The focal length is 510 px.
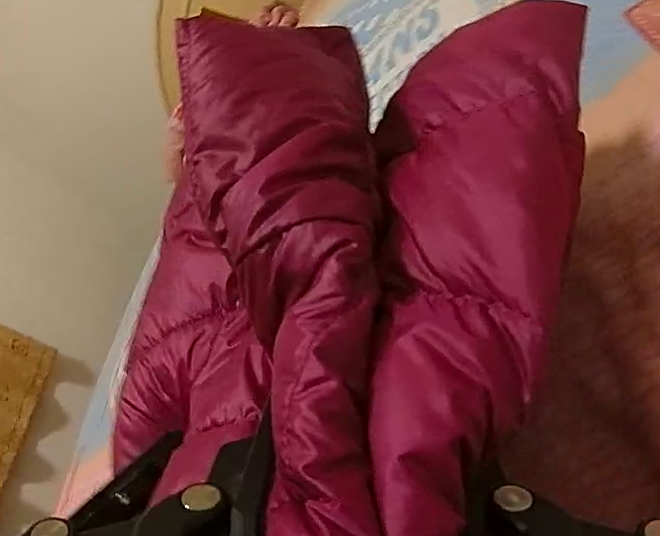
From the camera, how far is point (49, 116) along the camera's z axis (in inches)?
83.17

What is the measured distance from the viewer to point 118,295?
2.143 meters

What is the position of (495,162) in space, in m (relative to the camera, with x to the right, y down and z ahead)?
(0.035, -0.023, 0.102)

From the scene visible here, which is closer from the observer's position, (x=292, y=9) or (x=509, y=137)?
(x=509, y=137)

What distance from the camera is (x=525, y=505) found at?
77mm

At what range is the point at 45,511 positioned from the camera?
145.9cm

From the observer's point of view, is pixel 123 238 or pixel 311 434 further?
pixel 123 238

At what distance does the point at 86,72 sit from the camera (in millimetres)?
1941

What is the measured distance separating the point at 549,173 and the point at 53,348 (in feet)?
6.885

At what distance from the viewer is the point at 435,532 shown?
7.3 cm

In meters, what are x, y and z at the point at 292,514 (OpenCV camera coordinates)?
(-0.007, 0.041, 0.076)

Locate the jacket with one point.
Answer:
(412, 214)

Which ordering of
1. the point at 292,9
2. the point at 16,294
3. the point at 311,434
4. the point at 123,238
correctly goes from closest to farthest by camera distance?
the point at 311,434, the point at 292,9, the point at 16,294, the point at 123,238

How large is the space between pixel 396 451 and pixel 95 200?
8.330 ft

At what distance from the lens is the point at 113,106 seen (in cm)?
205.5

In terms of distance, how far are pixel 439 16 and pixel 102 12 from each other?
1.865m

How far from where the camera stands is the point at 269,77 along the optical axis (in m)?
0.115

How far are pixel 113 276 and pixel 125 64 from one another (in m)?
0.943
